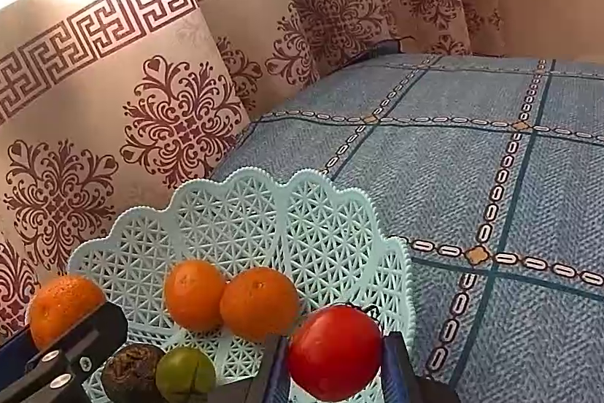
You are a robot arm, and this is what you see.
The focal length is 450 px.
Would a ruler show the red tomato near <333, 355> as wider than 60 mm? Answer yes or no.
no
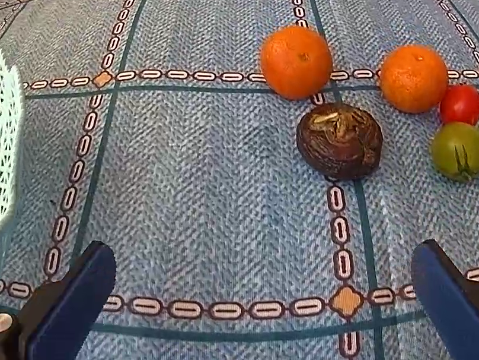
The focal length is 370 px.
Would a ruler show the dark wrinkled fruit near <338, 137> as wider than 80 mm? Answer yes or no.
no
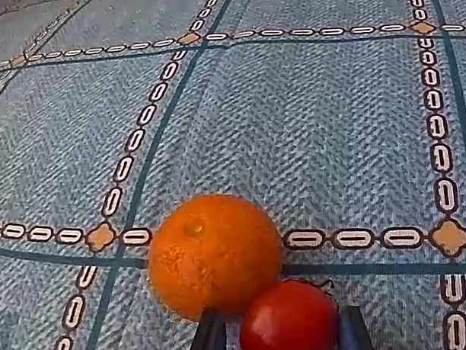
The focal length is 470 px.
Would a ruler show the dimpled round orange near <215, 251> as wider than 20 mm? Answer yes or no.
yes
